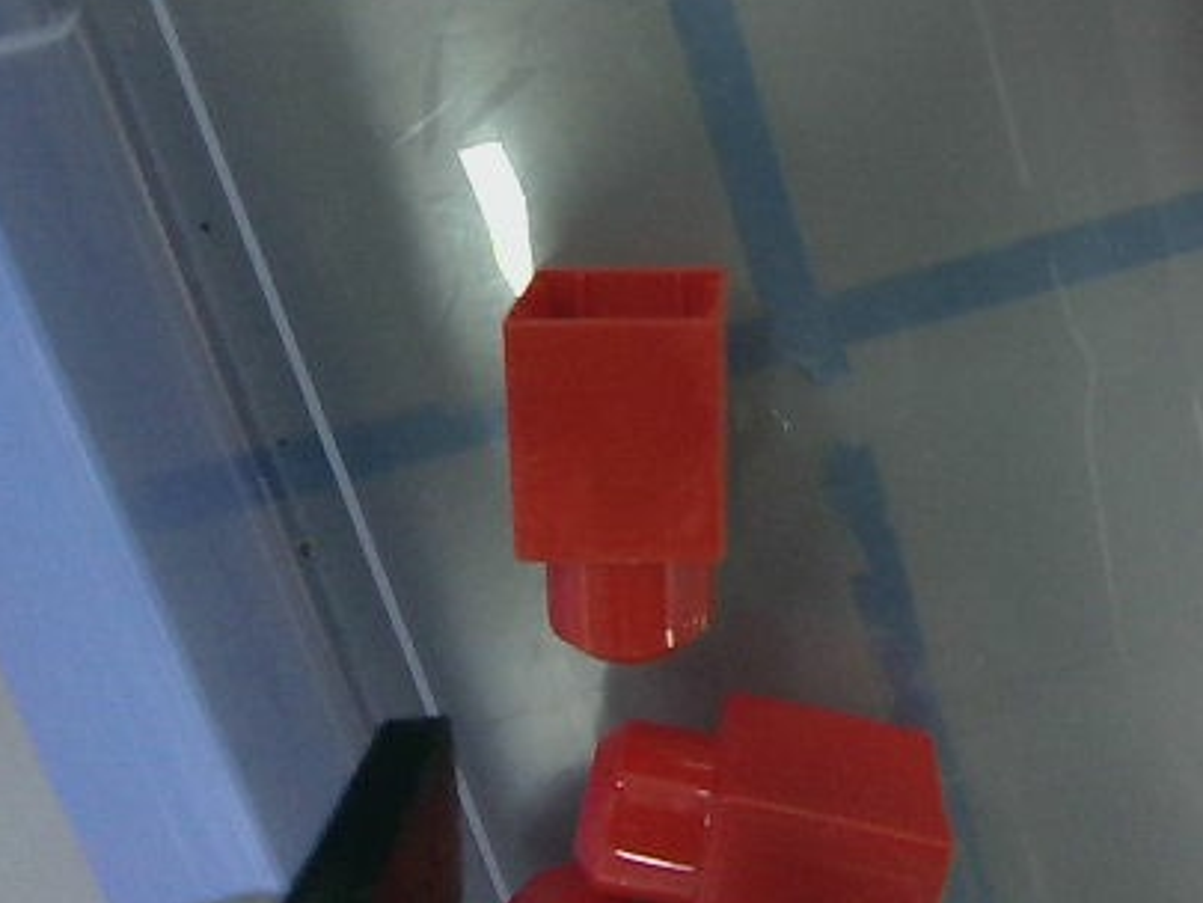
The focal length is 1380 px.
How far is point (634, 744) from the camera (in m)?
0.222
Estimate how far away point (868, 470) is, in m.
0.236
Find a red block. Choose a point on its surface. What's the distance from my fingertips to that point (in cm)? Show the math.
Where the fingertips would meet: pixel (866, 743), depth ~ 16.0 cm
Red block: pixel (767, 824), depth ~ 21.1 cm
Forward = object depth - fingertip depth = 21.1 - 16.0 = 5.1 cm
Right of the fingertips ~ -1.1 cm
Down from the fingertips ~ 3.1 cm
Total distance = sqrt(forward**2 + right**2 + down**2) = sqrt(5.1**2 + (-1.1)**2 + 3.1**2) = 6.1 cm
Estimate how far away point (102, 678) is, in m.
0.189
